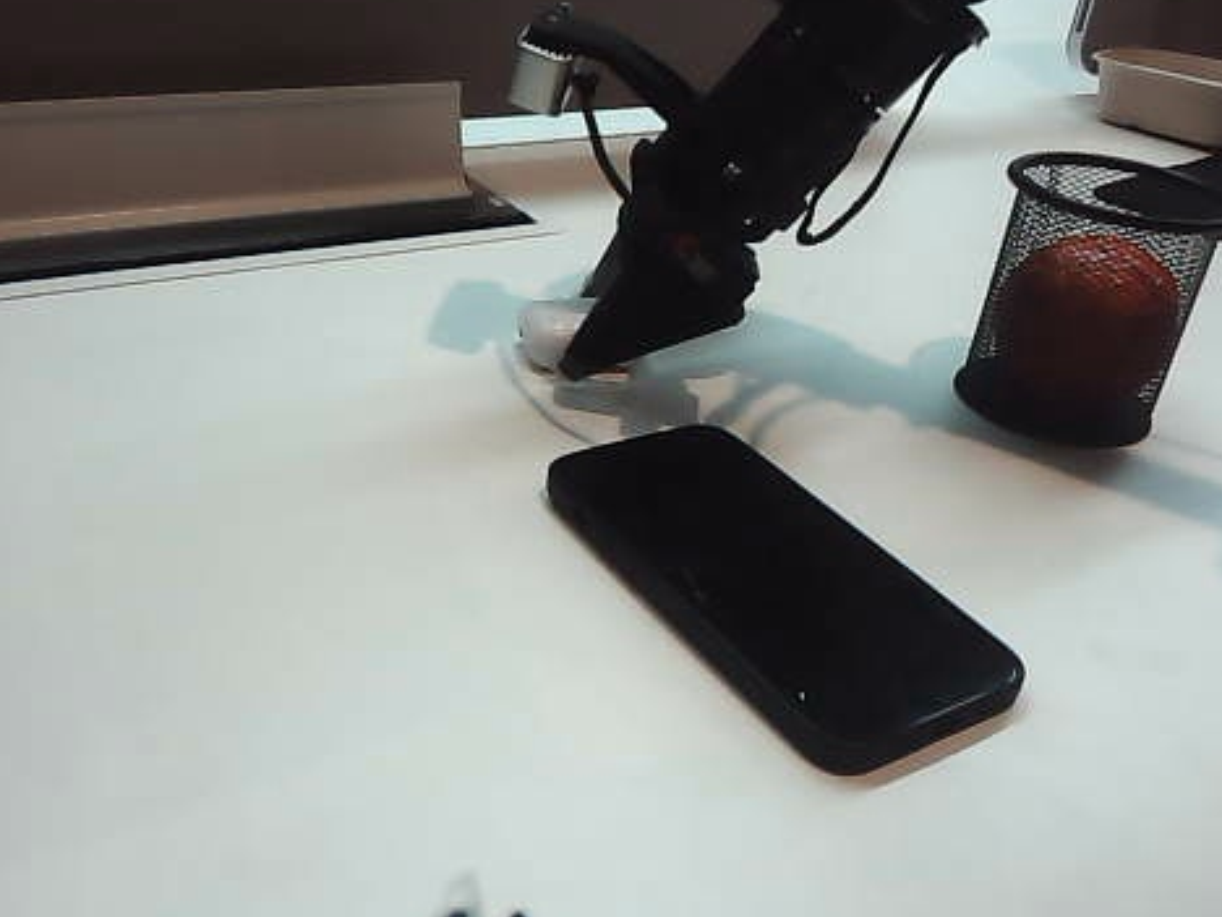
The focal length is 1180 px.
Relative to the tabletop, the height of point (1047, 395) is 1.9 centimetres.
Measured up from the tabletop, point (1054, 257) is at 7.3 centimetres.
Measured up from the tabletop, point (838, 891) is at 0.0 centimetres.
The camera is 22.6 centimetres above the tabletop.
